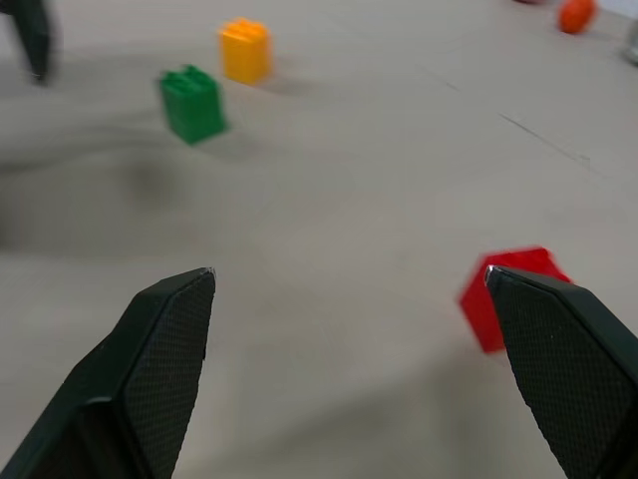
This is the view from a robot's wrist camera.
farther from lens, the surface at 213,145 or the surface at 243,70 ... the surface at 243,70
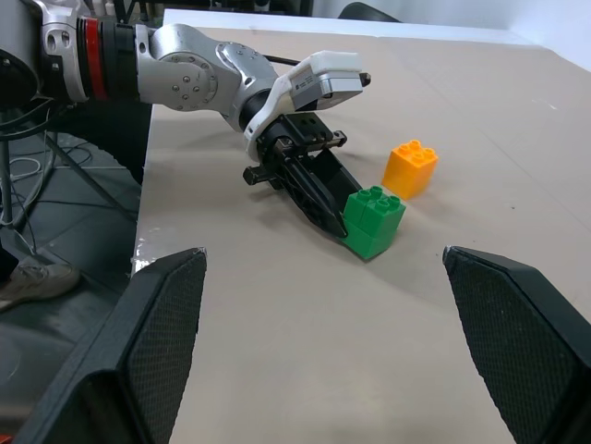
farther from lens, the surface at 180,281 or the surface at 114,80 ... the surface at 114,80
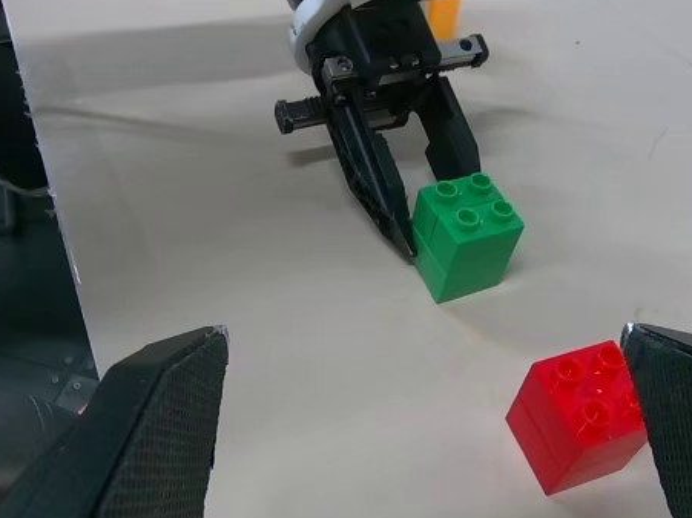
farther from lens, the surface at 82,440 or the surface at 174,155 ... the surface at 174,155
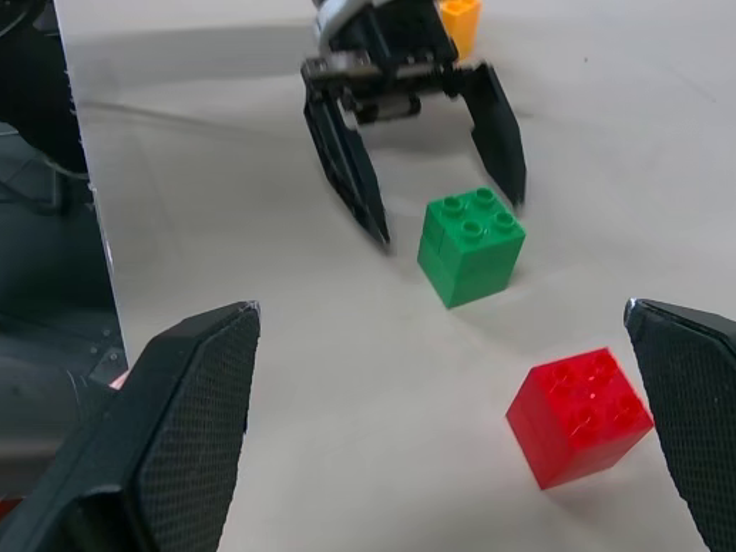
farther from lens, the surface at 46,430 or the surface at 212,510 ... the surface at 46,430
